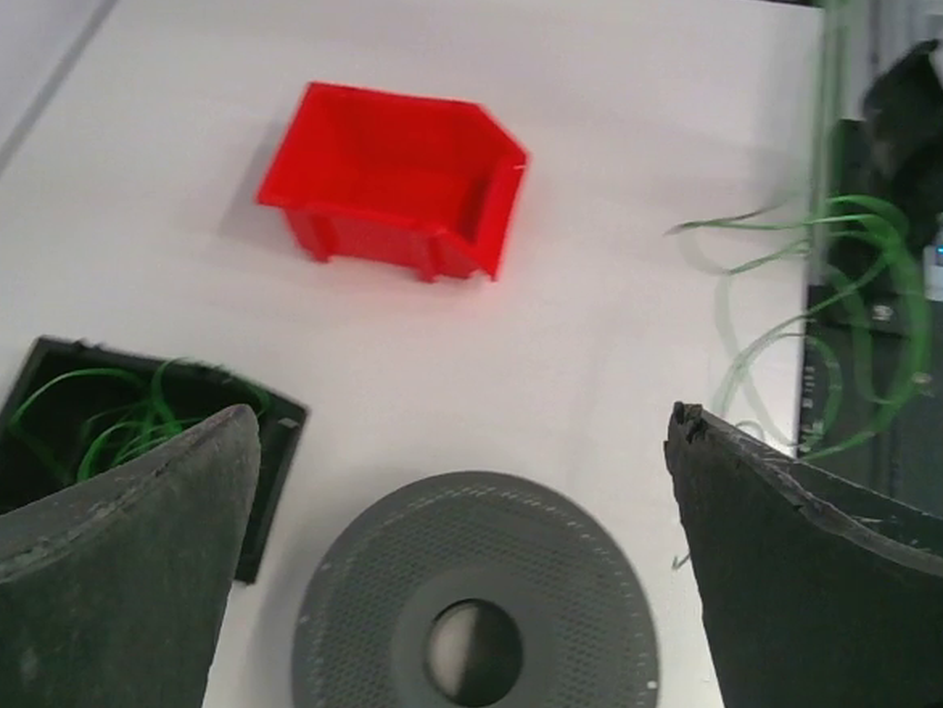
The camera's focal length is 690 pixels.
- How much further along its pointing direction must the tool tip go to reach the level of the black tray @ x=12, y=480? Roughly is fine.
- 127 millimetres
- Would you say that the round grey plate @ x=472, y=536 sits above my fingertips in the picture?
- no
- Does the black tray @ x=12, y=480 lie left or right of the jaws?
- left
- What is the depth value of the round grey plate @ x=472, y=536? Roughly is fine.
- 401 millimetres
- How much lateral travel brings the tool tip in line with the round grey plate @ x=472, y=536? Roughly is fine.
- right 4 millimetres
